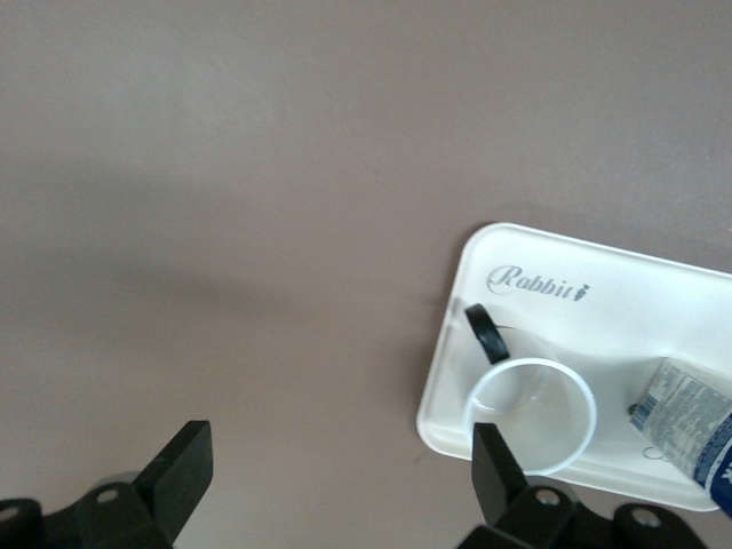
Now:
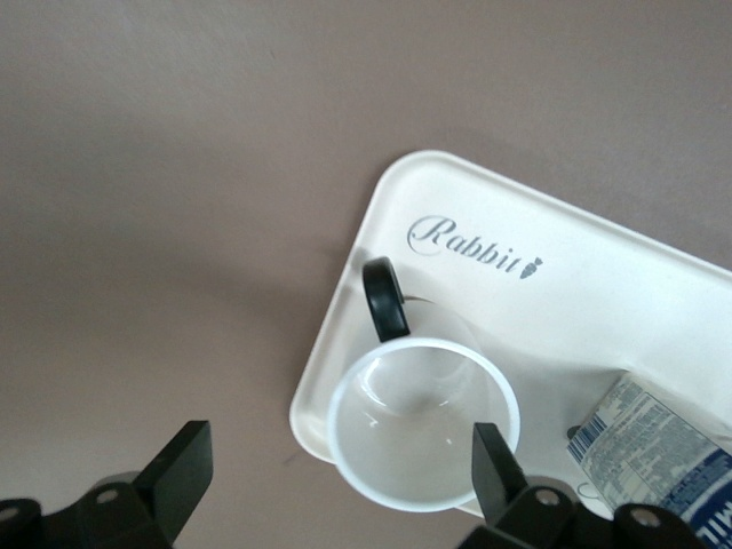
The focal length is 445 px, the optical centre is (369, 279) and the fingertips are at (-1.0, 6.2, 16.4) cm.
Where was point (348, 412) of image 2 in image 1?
[472, 415]
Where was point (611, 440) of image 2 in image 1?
[662, 411]
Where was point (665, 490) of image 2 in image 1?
[705, 439]
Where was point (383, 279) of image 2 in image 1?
[485, 321]
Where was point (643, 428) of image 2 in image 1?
[684, 399]
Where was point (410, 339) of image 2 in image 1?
[512, 360]
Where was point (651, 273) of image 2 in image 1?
[672, 284]
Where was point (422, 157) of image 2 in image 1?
[492, 228]
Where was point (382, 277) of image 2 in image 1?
[483, 320]
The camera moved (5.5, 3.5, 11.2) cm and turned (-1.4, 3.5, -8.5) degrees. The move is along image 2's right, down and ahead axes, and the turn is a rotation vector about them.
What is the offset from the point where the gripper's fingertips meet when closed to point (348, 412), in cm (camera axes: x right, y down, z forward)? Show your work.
Same point in image 1: (472, 415)
Lens distortion: small
With the camera's turn undone = (472, 415) rotated by (1.4, -3.5, 8.5) degrees = (423, 413)
Parallax in x = 423 - 348 = 75 px
Pixels from centre = 423 - 369 = 54 px
Depth = (focal length * move right - pixels from centre * move ahead) / parallax = (445 * 5.5 - 54 * 11.2) / 75 = (2447.5 - 604.8) / 75 = 1842.7 / 75 = 24.6 cm
Right of the camera = (x - centre x) * depth / focal length = (348 - 369) * 24.6 / 445 = -1.2 cm
Down from the camera = (y - centre y) * depth / focal length = (412 - 279) * 24.6 / 445 = 7.4 cm
From the fingertips = (right, down, depth) - fingertips = (-1.2, 7.4, 24.6) - (-1.0, 6.2, 16.4) = (-0.2, 1.2, 8.2) cm
Is that point where the fingertips would close? no
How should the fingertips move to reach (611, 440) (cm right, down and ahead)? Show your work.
Same point in image 1: (662, 411)
Lens distortion: small
With the camera's turn undone = (662, 411) rotated by (1.4, -3.5, 8.5) degrees = (602, 433)
Parallax in x = 602 - 611 = -9 px, too small to triangulate
Depth by eye ≈ 27.3 cm
Right of the camera ≈ 15.0 cm
Down from the camera ≈ 10.0 cm
From the fingertips = (right, down, depth) - fingertips = (15.0, 10.0, 27.3) - (-1.0, 6.2, 16.4) = (16.0, 3.8, 10.9) cm
Is that point where the fingertips would close? no
